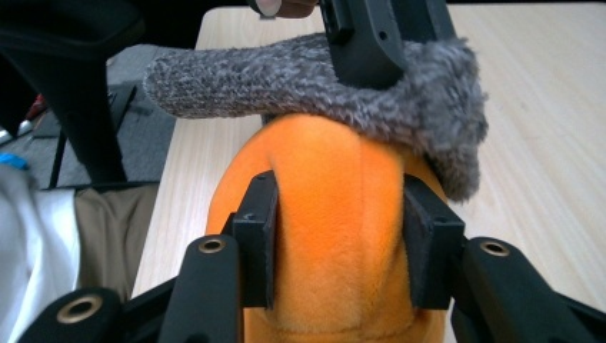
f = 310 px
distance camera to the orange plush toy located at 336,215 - 8.0 cm
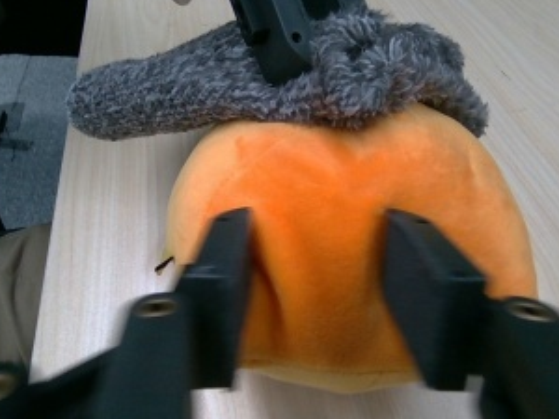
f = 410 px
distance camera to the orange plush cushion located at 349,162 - 9.5 cm
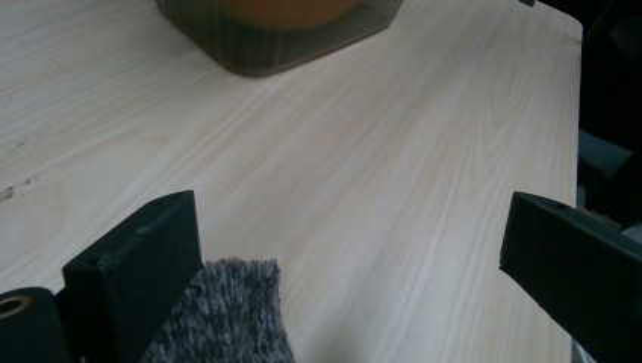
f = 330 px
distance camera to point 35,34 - 21.3 cm
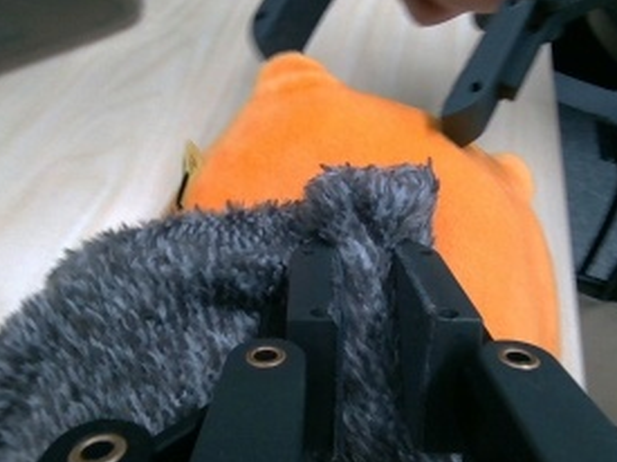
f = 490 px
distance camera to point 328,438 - 7.7 cm
